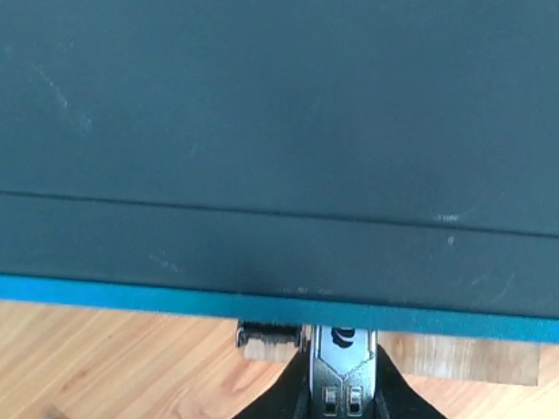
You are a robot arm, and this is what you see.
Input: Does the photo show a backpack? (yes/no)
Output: no
